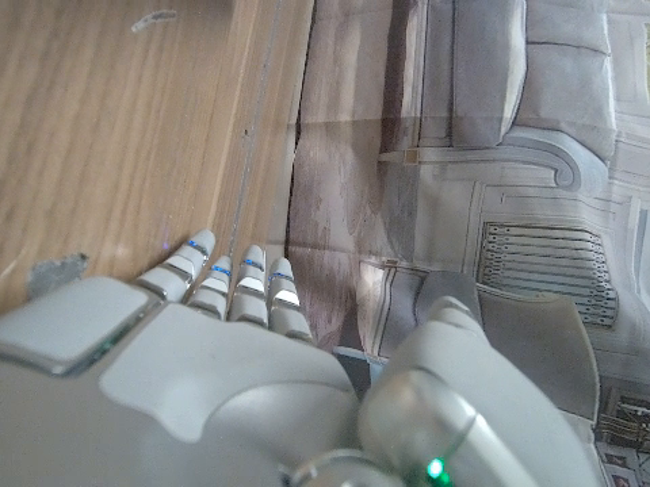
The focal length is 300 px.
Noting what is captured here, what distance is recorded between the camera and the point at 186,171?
17.6 cm

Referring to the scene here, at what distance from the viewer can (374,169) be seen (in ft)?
1.929

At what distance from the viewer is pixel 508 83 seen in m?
0.547

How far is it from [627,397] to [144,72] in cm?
70.3

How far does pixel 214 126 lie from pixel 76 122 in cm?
12.7

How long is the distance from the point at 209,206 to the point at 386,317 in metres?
0.387

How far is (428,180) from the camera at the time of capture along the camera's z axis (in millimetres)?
553

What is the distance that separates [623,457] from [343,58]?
2.599 feet

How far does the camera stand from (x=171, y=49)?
0.466 feet

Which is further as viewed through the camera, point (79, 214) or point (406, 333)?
point (406, 333)

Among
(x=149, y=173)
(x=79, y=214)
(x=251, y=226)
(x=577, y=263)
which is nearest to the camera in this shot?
(x=79, y=214)

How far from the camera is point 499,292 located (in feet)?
1.728

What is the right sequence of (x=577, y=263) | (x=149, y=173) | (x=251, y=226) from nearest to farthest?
(x=149, y=173) < (x=251, y=226) < (x=577, y=263)

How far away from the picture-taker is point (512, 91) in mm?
543

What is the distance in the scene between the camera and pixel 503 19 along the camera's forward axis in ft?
1.902

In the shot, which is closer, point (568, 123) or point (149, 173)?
point (149, 173)

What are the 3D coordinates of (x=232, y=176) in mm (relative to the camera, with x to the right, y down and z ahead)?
(-86, -57, 275)

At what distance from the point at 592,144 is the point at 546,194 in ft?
0.390

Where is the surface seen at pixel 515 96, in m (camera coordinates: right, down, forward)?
(0.321, -0.230, 0.540)

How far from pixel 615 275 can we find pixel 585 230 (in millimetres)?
81

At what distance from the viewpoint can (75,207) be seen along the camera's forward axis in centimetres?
9.5

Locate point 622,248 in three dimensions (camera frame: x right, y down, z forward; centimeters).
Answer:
(48.5, 0.8, 52.5)

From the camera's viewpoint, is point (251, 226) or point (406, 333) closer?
point (251, 226)
